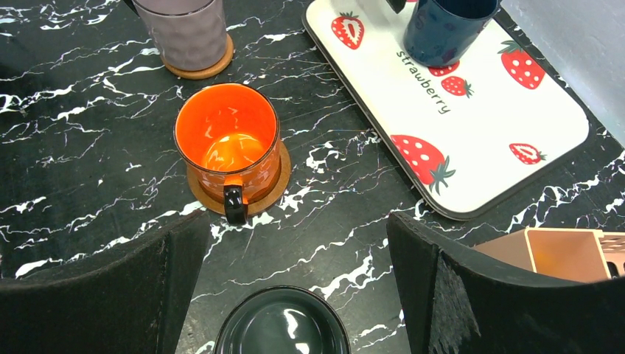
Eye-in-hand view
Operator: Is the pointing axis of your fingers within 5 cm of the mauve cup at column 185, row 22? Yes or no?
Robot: no
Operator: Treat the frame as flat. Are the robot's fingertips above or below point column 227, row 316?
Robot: above
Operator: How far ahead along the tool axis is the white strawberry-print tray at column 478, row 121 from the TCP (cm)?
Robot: about 23.0 cm
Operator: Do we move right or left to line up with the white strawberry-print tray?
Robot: right
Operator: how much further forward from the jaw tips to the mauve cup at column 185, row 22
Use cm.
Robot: about 24.2 cm
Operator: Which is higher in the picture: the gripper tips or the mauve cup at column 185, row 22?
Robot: the mauve cup at column 185, row 22
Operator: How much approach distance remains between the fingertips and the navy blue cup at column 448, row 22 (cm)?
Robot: about 28.0 cm
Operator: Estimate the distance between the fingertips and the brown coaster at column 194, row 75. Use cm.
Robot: about 30.7 cm
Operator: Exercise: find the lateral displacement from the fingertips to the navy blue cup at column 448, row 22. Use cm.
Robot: right 16.4 cm
